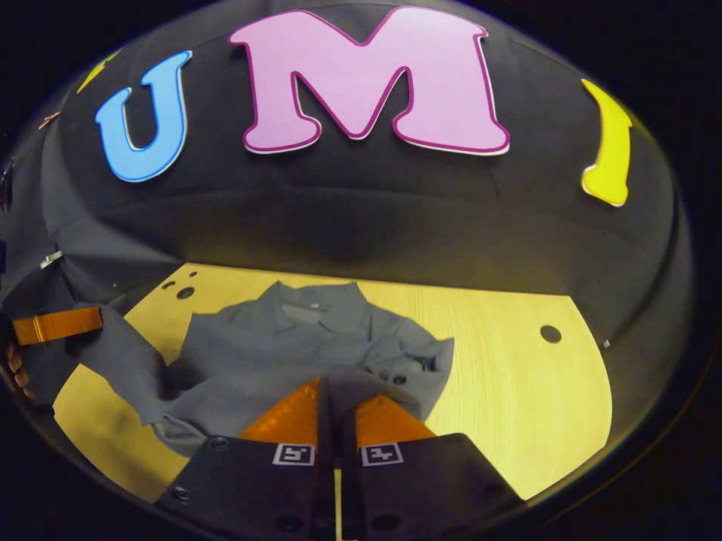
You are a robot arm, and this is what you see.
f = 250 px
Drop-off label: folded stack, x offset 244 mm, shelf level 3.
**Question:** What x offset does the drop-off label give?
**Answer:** 244 mm

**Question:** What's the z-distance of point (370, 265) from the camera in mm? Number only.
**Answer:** 472

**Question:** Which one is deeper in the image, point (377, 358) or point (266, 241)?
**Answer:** point (266, 241)

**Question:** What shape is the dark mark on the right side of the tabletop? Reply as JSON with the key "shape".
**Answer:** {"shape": "round"}

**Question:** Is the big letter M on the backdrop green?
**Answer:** No, the M is pink.

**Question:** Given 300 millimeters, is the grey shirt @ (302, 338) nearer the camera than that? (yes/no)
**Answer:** No.

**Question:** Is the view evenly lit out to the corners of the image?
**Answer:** No, the corners fall off to nearly black around the wide-angle view.

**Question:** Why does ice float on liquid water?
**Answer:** Ice is less dense than liquid water because water expands when it freezes.

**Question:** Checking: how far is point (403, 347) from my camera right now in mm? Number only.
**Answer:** 330

